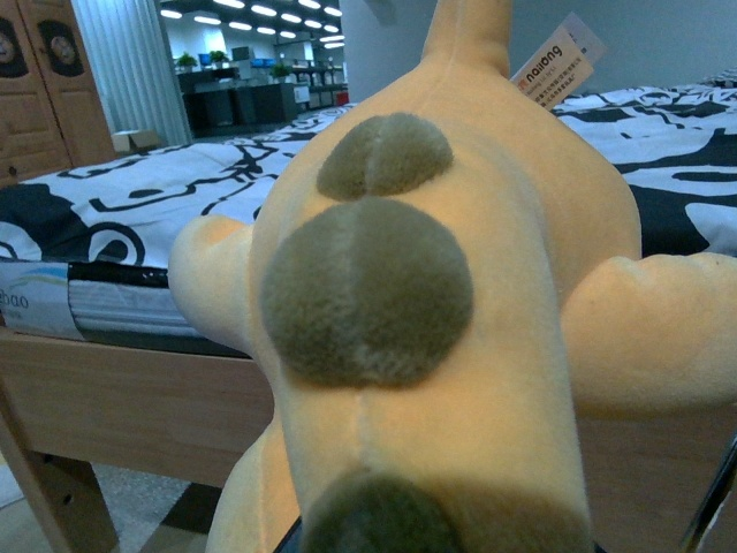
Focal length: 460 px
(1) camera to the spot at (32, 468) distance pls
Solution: About 0.564 m from the camera.
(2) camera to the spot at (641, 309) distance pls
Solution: About 0.110 m from the camera.
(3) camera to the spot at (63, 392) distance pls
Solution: About 0.485 m from the camera.
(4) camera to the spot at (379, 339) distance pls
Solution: About 0.061 m from the camera.
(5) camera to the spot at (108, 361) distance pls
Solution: About 0.447 m from the camera.
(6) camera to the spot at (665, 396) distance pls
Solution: About 0.110 m from the camera.
